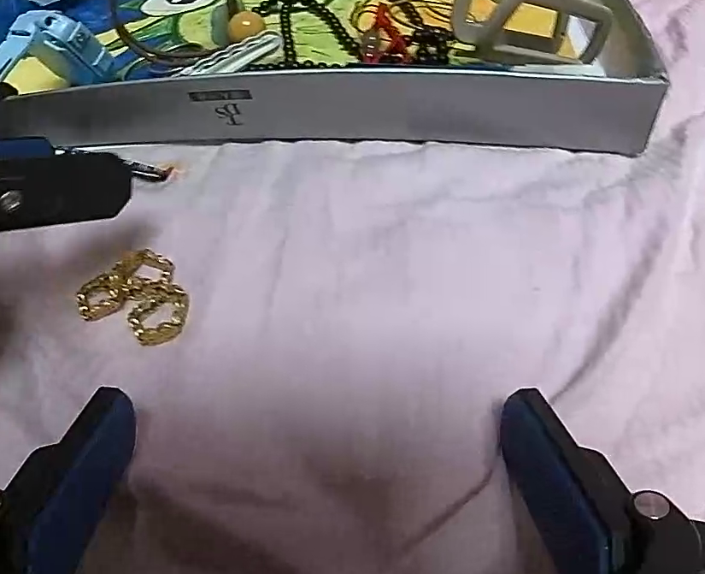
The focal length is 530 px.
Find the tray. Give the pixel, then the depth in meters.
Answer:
[327,113], 0.179 meters

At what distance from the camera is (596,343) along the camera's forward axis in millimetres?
129

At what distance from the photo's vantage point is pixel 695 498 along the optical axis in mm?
99

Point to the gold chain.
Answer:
[137, 294]

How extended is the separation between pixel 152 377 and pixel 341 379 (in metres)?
0.05

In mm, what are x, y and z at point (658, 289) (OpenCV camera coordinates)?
(90, 2, 136)

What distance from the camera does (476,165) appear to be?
17.6 cm

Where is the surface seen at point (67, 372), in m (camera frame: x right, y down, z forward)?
(-0.079, 0.025, 0.130)

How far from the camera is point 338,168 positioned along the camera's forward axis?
179mm

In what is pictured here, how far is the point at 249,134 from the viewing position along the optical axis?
0.19 meters

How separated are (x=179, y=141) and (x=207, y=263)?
7.2 centimetres

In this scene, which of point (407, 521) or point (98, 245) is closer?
point (407, 521)

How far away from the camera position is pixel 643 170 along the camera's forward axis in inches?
6.63

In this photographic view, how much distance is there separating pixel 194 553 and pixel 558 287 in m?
0.12

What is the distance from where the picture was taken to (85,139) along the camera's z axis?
199 millimetres

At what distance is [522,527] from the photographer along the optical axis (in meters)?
0.10

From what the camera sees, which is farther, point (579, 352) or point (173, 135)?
point (173, 135)

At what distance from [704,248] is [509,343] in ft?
0.26

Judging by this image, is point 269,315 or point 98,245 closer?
point 269,315
